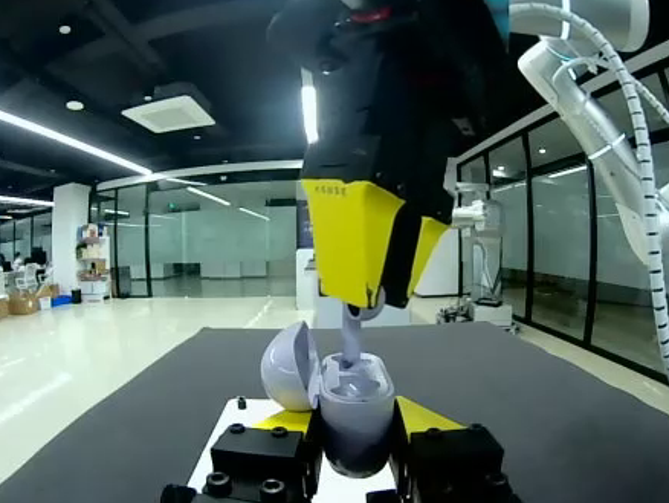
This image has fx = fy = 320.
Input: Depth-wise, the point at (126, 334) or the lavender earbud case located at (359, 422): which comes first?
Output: the lavender earbud case located at (359, 422)
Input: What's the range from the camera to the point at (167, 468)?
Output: 0.20 meters
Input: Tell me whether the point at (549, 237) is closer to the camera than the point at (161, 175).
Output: yes
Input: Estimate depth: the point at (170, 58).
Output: 2.46 meters
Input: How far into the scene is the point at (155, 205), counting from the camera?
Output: 5.16 meters
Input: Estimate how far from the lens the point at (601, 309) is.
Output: 2.05 meters
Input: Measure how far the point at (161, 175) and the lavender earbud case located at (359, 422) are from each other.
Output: 6.12 meters
